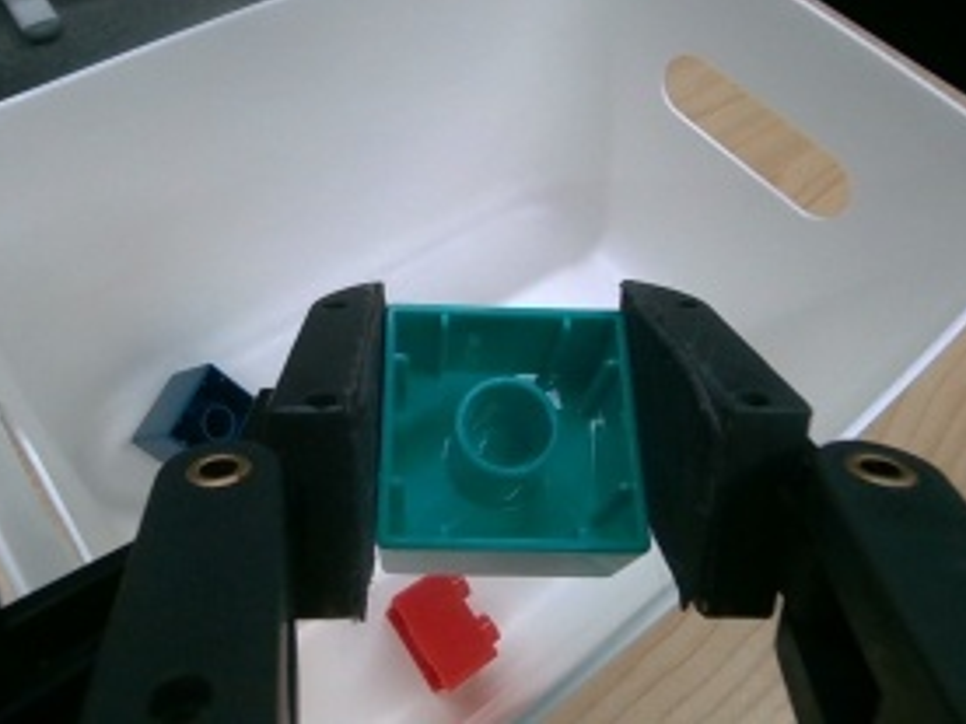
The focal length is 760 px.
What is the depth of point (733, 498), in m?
0.07
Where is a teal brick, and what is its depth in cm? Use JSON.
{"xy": [509, 442], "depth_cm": 9.9}
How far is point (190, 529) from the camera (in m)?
0.06
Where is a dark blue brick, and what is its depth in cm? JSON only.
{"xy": [197, 410], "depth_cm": 27.0}
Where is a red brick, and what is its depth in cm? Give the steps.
Location: (446, 627)
Edges: (410, 651), (474, 609)
Apparent span = sqrt((474 - 410)^2 + (651 - 609)^2) = 77 px
Physical span: about 2.4 cm
Distance from the camera = focal length * physical span / apparent span = 760 * 2.4 / 77 = 23.7 cm
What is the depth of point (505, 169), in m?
0.34
